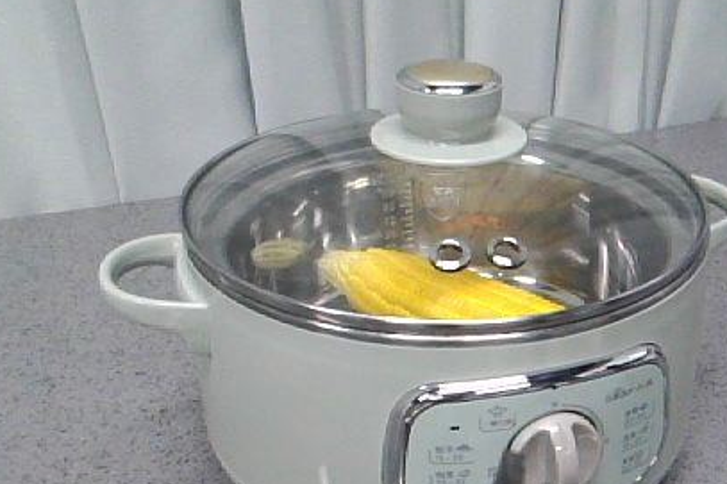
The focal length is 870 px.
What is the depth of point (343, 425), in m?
0.333
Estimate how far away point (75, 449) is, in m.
0.463
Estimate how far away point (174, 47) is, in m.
0.675
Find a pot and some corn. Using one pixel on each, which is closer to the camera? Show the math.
Pot: pixel (363, 408), depth ≈ 32.6 cm
Corn: pixel (388, 283), depth ≈ 44.0 cm
Comparison: 32.6 < 44.0
Closer: pot
